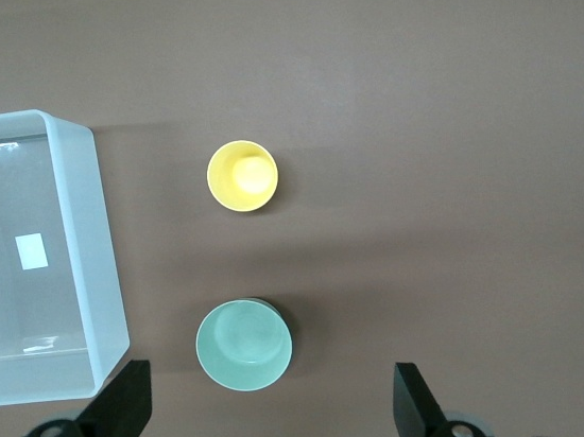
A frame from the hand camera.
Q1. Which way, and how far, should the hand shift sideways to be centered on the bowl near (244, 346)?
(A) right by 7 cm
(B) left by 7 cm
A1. B

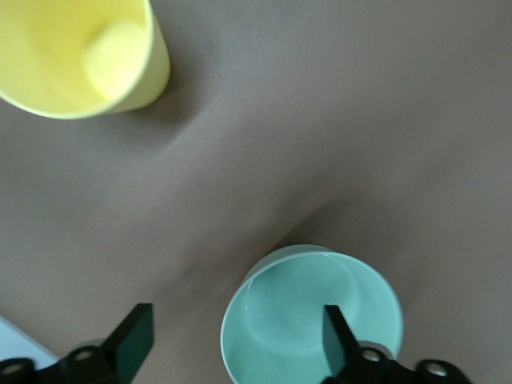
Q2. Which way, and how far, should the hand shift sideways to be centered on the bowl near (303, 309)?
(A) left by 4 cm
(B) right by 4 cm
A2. B

